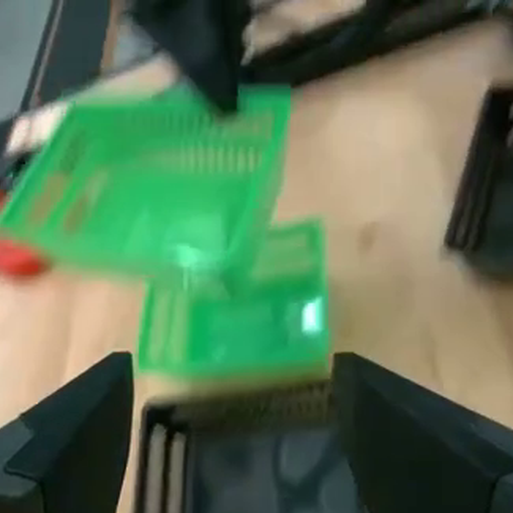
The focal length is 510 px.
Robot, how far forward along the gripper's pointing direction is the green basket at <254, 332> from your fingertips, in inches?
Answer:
11.9 in
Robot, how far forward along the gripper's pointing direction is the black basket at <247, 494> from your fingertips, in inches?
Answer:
7.9 in
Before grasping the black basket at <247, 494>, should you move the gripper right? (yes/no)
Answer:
yes
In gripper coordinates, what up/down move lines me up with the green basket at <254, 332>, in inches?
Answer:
down 5.1 in
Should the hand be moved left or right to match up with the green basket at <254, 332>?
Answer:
right
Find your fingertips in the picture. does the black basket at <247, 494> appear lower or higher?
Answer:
lower
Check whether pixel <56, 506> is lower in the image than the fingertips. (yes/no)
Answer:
yes
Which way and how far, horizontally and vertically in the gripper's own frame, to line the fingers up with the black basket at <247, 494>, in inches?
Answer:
right 1.1 in; down 8.4 in
